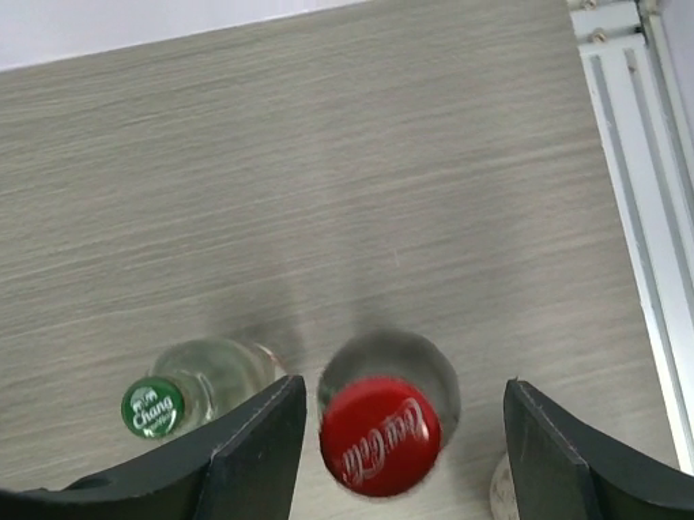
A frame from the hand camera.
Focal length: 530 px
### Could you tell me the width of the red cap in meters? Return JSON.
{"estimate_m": 0.027}

